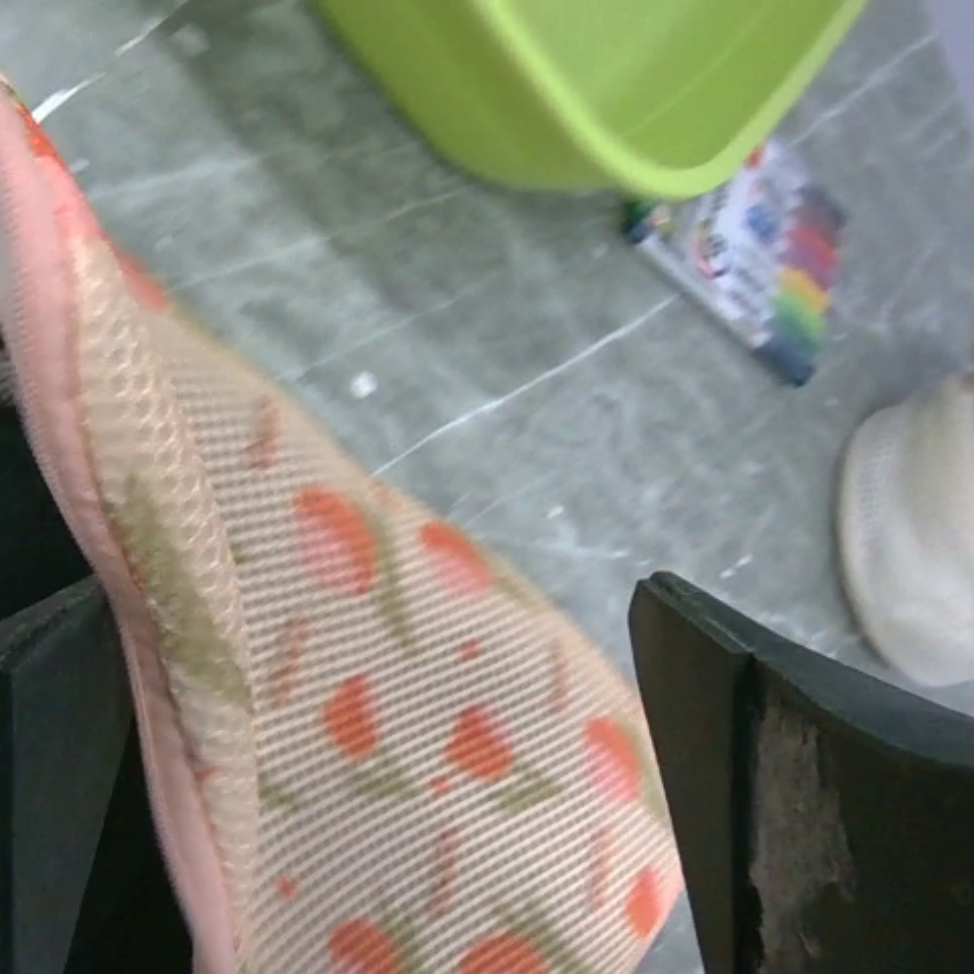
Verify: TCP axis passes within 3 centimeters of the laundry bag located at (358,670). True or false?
false
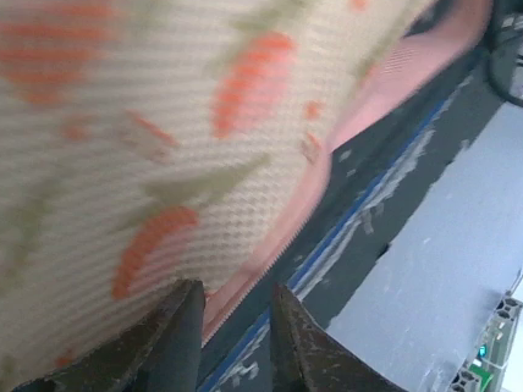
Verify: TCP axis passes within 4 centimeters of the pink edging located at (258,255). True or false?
true
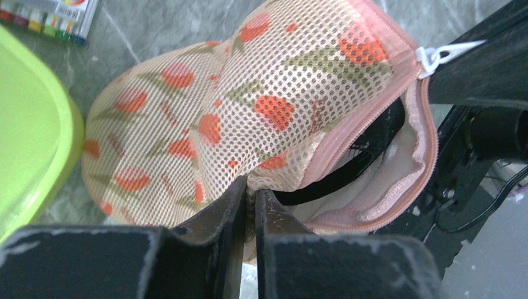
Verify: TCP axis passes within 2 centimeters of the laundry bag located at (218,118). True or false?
false
